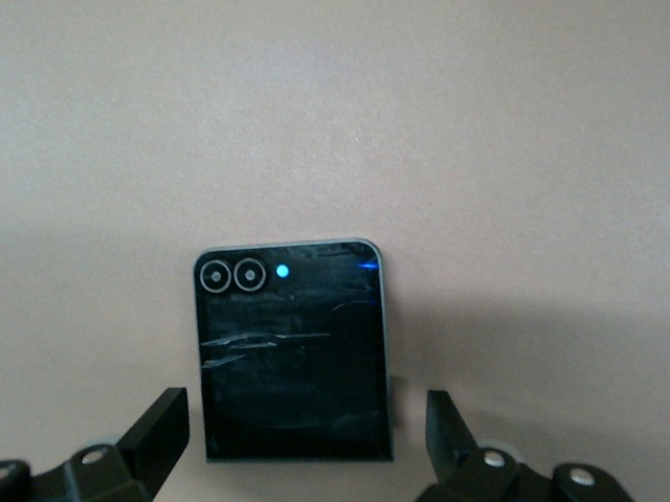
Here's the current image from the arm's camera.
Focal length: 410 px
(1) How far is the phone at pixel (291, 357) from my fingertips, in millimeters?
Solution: Measured at the fingertips, my distance to the phone at pixel (291, 357) is 23 millimeters.
